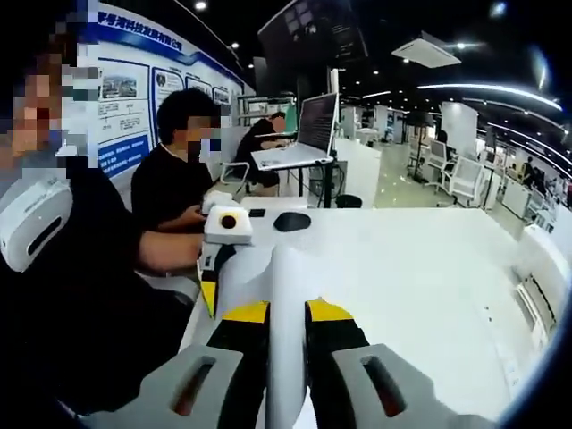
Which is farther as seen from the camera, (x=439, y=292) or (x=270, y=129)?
(x=270, y=129)

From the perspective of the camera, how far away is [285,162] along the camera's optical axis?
0.63 meters

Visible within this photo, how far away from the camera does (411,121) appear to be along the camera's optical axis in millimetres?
3307

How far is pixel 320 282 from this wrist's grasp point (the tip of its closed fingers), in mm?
233

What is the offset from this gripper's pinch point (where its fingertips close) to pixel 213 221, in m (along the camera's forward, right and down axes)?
(0.139, -0.122, -0.049)

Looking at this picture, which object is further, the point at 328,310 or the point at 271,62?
the point at 271,62

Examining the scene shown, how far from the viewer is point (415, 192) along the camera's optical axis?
2.83 metres

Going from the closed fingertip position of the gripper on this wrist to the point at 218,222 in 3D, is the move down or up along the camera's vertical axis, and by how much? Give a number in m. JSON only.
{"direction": "up", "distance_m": 0.048}

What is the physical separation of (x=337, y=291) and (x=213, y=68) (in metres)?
3.91

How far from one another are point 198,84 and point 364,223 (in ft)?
10.16

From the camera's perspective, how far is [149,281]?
420mm

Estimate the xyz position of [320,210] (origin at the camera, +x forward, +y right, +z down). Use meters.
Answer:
(0.607, 0.109, -0.021)

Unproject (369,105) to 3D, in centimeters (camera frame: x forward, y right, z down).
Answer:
(478.3, 262.1, -355.3)

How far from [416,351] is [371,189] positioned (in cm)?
202.0

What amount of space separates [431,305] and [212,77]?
3.92 m

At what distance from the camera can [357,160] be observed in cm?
185.1

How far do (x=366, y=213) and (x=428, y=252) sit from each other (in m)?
0.25

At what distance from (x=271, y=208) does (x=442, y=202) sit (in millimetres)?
3364

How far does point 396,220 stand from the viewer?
538mm

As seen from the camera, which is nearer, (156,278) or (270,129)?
(156,278)

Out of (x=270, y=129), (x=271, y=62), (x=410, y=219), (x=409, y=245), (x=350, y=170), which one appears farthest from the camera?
(x=350, y=170)

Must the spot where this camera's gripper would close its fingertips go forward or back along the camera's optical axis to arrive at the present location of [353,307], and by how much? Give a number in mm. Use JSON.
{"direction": "forward", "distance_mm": 160}

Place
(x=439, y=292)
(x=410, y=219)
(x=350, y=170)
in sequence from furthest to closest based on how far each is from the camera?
(x=350, y=170)
(x=410, y=219)
(x=439, y=292)

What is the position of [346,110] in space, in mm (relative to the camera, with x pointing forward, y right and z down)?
(3283, 1220, -2190)

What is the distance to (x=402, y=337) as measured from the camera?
0.21m

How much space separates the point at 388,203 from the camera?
97.64 inches

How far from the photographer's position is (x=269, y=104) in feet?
14.44
